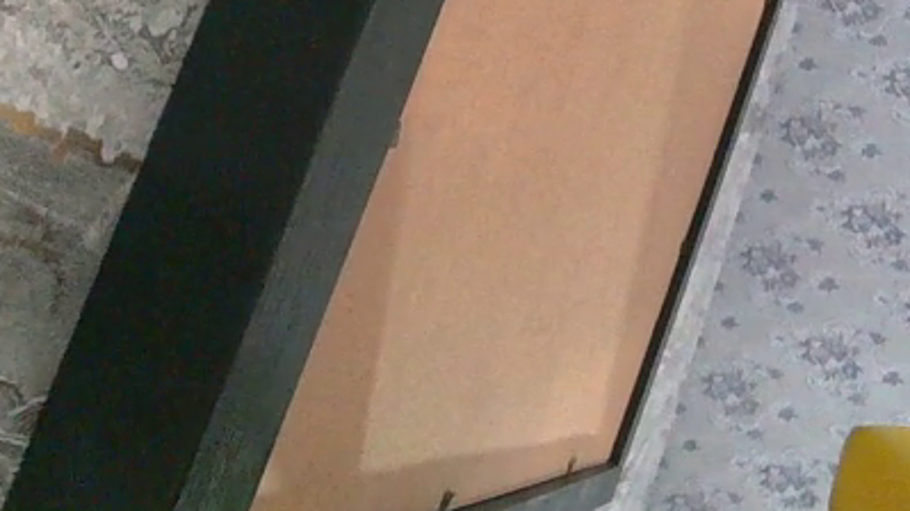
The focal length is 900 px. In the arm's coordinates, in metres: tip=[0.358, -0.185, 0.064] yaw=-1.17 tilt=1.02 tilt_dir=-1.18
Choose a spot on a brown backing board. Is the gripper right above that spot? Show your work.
Brown backing board: pixel (500, 288)
Where the gripper would land: (120, 347)
Error right in the picture ≈ 0.107 m
Error up in the picture ≈ -0.054 m, after correcting for the viewing angle (in raw pixels, the point is above the landing spot)
Picture right, in the arm's axes = (cos(yaw), sin(yaw)) = (cos(-1.17), sin(-1.17)) = (0.390, -0.921)
Picture up, in the arm's axes = (-sin(yaw), cos(yaw)) = (0.921, 0.390)
Move = error right · picture right + error up · picture up = 0.107 · (0.390, -0.921) + (-0.054) · (0.921, 0.390) = (-0.008, -0.120) m
Goal = tip + move = (0.358, -0.185) + (-0.008, -0.120) = (0.350, -0.305) m
Distance to move = √((-0.008)² + (-0.120)²) = 0.120 m
Lined up (within 0.02 m)? 0.120 ≥ 0.02, so no
